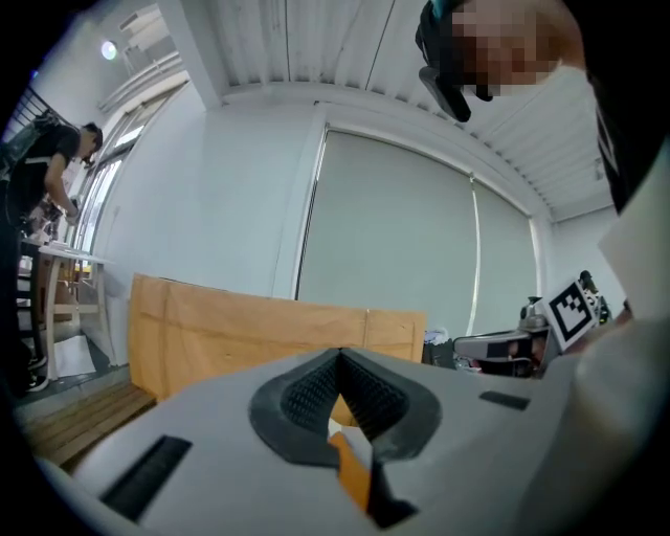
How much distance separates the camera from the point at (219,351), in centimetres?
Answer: 68 centimetres.
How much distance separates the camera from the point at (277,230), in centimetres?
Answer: 87 centimetres.
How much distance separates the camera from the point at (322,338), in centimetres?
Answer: 79 centimetres.
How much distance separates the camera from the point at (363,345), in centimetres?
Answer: 82 centimetres.
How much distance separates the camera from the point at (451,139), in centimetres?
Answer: 116 centimetres.
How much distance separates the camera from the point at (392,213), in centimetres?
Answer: 118 centimetres.
